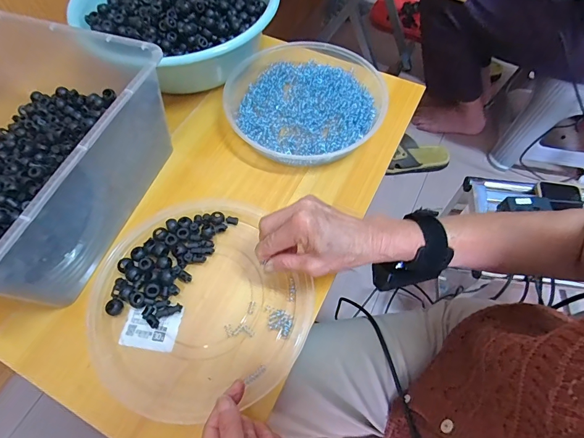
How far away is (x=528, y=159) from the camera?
101.5cm

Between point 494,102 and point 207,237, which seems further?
point 494,102

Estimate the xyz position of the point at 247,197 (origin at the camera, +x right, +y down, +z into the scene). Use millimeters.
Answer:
(-60, -29, 473)

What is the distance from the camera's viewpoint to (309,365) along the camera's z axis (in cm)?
39.1

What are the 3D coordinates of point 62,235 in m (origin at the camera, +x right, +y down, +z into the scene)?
(-0.223, 0.017, 0.342)

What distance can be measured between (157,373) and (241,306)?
0.104 metres

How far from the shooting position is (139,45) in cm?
38.9

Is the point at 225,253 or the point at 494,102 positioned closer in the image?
the point at 225,253

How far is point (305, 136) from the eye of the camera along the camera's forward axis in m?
0.496

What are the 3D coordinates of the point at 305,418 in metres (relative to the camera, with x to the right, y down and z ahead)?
(0.014, 0.215, 0.378)

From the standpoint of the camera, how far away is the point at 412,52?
50.36 inches

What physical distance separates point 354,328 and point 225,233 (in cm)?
19.8

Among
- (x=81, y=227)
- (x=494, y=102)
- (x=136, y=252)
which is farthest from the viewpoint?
(x=494, y=102)

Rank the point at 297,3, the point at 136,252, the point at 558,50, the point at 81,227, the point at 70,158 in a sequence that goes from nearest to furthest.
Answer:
the point at 70,158 → the point at 81,227 → the point at 136,252 → the point at 558,50 → the point at 297,3

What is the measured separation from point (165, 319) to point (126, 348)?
0.046 m

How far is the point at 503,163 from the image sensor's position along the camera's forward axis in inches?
41.17

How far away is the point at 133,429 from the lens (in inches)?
13.21

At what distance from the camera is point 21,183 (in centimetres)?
41.6

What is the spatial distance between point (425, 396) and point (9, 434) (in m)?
0.908

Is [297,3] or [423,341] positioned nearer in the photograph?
[423,341]

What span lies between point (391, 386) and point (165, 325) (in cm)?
25.7

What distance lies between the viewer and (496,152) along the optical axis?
1.038 metres

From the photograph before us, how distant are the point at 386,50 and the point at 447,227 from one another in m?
1.289
